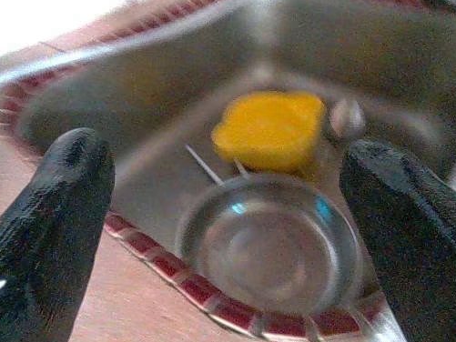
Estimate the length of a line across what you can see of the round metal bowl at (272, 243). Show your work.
True size: about 15.6 cm
Opposite edges: (206, 194), (348, 299)
Size in pixels = sqrt((348 - 206)^2 + (299 - 194)^2) = 177 px
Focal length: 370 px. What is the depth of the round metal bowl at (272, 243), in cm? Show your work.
Depth = focal length * true size / size in pixels = 370 * 15.6 / 177 = 32.6 cm
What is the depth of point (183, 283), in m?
0.162
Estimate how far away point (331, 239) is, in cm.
34.4
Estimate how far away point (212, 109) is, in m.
0.491
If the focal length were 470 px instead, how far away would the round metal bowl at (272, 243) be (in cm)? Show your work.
Depth = focal length * true size / size in pixels = 470 * 15.6 / 177 = 41.4 cm
